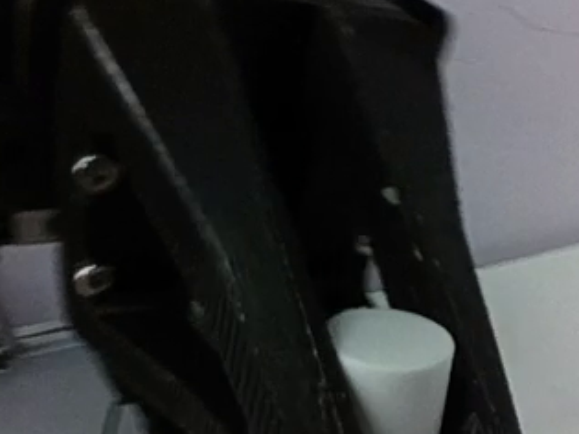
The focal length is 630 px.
- Compare the depth of pixel (x=476, y=10) and pixel (x=254, y=199); which is closer to the camera?
- Pixel (x=254, y=199) is in front.
- What's the distance to pixel (x=550, y=274) from the camera position?
- Somewhere near 67.4 cm.
- What's the range from the camera to pixel (x=238, y=148)?
- Close to 7.8 cm.
- What is the distance between the camera and pixel (x=30, y=212)?
- Estimated at 12.3 cm.
- Can you tell how far pixel (x=403, y=61) is from the camera?
- About 9.8 cm.
